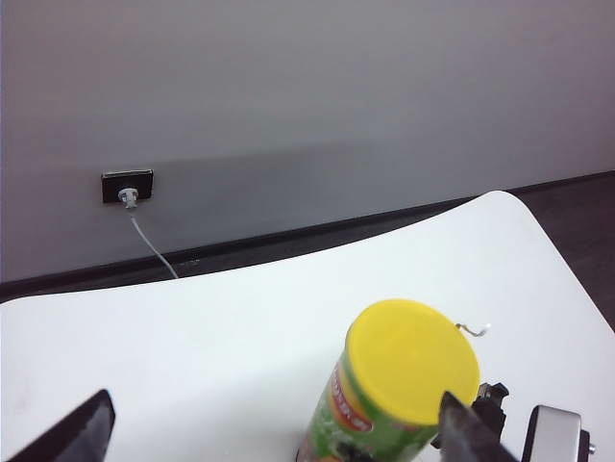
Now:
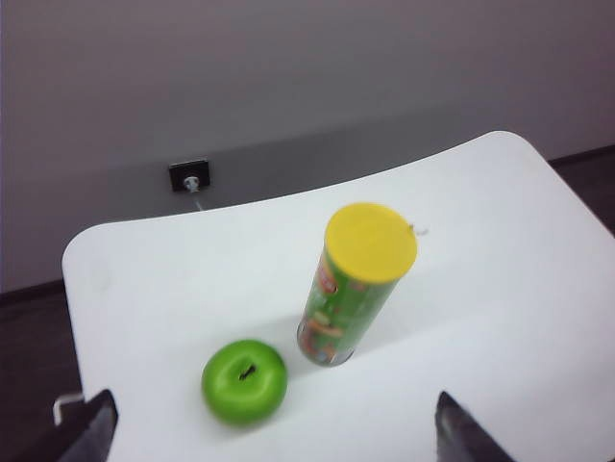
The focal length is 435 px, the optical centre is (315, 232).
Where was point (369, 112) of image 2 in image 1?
[342, 136]
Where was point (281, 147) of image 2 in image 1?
[241, 164]
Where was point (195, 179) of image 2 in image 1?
[133, 191]
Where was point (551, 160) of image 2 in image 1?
hidden
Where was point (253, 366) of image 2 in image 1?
out of view
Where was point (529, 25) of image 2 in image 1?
[513, 69]
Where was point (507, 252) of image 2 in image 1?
[512, 342]
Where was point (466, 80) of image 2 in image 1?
[442, 114]
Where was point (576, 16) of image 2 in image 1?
[555, 66]
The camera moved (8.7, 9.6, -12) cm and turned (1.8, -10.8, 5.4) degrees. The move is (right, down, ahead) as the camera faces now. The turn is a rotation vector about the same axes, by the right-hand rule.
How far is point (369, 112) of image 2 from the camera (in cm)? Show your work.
Match in image 1: (342, 136)
Lens distortion: small
Without the rotation = (342, 136) rotated by (-1.8, 10.8, -5.4) degrees = (417, 142)
Parallax in x = 417 − 369 = 48 px
Pixels from centre = 417 − 315 = 102 px
Depth = (focal length × move right − pixels from centre × move ahead) / parallax = (435 × 8.7 − 102 × (-12)) / 48 = (3784.5 − (-1224)) / 48 = 5008.5 / 48 = 104.3 cm
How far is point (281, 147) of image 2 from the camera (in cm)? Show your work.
Match in image 1: (241, 164)
Lens distortion: small
Without the rotation = (241, 164) rotated by (-1.8, 10.8, -5.4) degrees = (318, 182)
Parallax in x = 318 − 281 = 37 px
Pixels from centre = 318 − 315 = 3 px
Depth = (focal length × move right − pixels from centre × move ahead) / parallax = (435 × 8.7 − 3 × (-12)) / 37 = (3784.5 − (-36)) / 37 = 3820.5 / 37 = 103.3 cm
